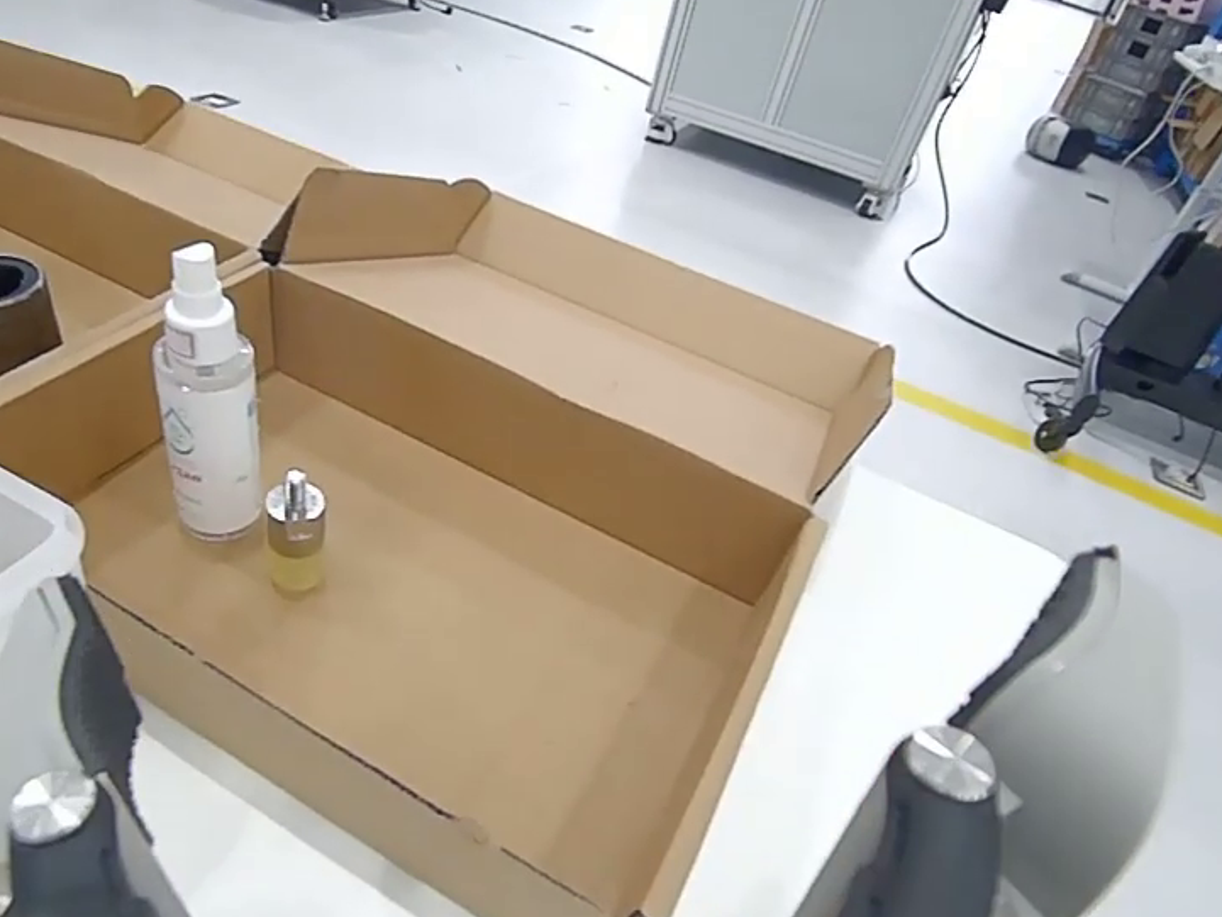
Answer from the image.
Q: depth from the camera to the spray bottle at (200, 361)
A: It's roughly 32.2 centimetres from the lens.
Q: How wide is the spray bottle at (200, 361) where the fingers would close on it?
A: About 3.9 centimetres across.
